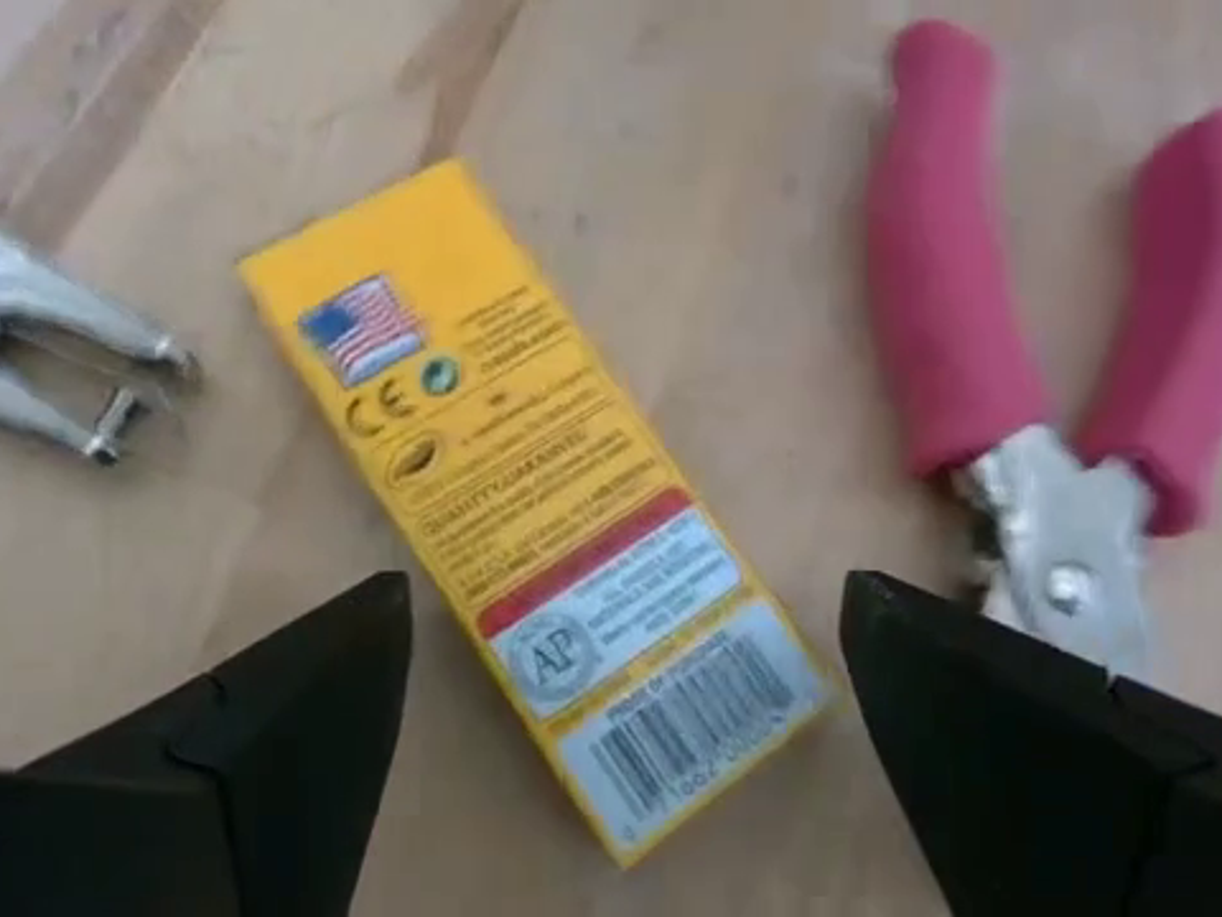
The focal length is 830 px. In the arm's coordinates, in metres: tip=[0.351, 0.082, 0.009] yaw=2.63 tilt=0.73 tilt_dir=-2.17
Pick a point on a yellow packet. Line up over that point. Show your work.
Yellow packet: at (543, 520)
Spot straight below the gripper: (627, 600)
Error right in the image ≈ -0.012 m
Error up in the image ≈ 0.011 m
Image right, in the arm's axes = (cos(yaw), sin(yaw)) = (cos(2.63), sin(2.63)) = (-0.872, 0.490)
Image up, in the arm's axes = (-sin(yaw), cos(yaw)) = (-0.490, -0.872)
Move = error right × image right + error up × image up = -0.012 × (-0.872, 0.490) + 0.011 × (-0.490, -0.872) = (0.005, -0.015) m
Goal = tip + move = (0.351, 0.082) + (0.005, -0.015) = (0.356, 0.067) m
Length of the move = √(0.005² + (-0.015)²) = 0.016 m
Lined up to begin with (within 0.02 m)? 0.016 < 0.02, so yes
